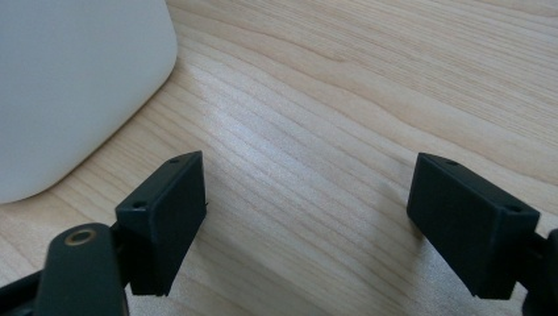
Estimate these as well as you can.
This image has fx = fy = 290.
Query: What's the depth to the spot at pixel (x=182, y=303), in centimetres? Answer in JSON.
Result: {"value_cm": 9.0}
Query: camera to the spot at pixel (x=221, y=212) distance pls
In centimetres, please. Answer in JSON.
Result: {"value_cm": 10.5}
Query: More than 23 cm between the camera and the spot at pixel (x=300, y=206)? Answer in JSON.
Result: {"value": false}
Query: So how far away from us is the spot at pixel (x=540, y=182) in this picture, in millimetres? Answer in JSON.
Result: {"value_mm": 109}
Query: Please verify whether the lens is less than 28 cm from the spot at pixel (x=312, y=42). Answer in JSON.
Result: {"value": true}
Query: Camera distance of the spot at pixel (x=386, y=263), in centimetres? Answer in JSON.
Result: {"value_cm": 9.6}
